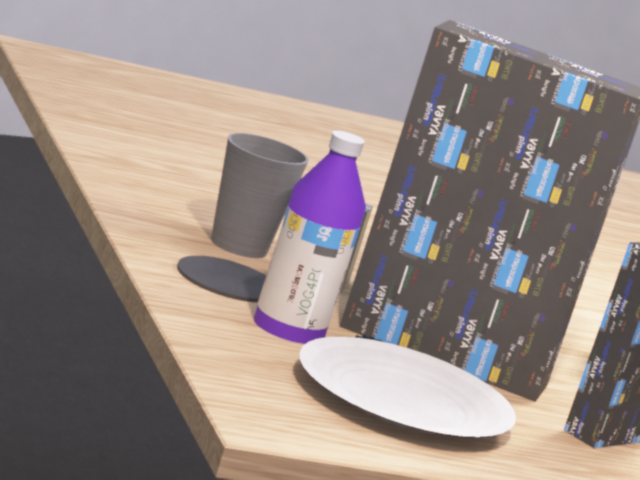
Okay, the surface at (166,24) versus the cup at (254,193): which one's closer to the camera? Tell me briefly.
The cup at (254,193), I think.

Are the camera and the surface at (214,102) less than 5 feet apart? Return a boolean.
False

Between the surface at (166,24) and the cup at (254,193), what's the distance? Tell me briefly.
About 8.4 feet, straight-line.

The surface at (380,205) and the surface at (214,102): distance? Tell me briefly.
Straight line: 2.5 feet.

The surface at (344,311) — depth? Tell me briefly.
Looks like 7.3 feet.

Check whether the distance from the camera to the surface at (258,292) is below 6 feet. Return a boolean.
False

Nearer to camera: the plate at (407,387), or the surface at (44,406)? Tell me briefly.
The plate at (407,387), I think.

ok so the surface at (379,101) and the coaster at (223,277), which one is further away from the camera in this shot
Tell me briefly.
It would be the surface at (379,101).

